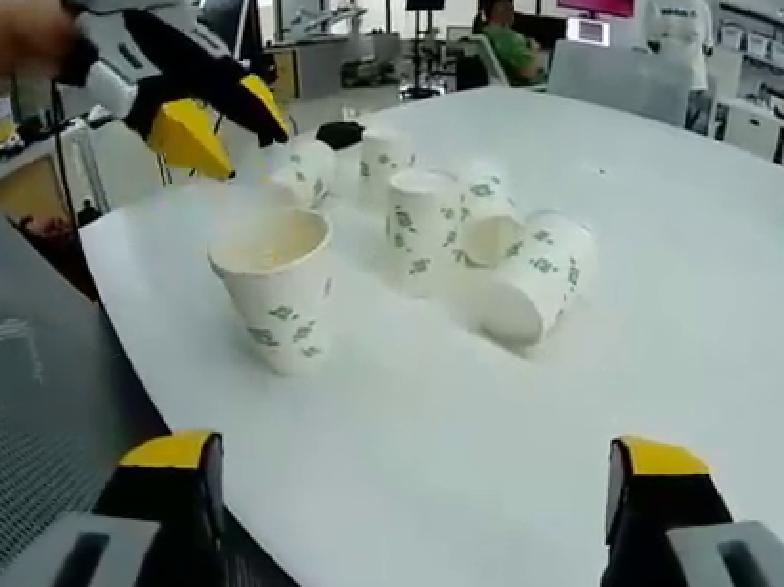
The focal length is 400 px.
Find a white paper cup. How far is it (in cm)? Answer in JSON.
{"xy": [261, 280], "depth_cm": 19.5}
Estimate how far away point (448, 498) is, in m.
0.18
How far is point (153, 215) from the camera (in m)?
0.46
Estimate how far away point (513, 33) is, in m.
2.00
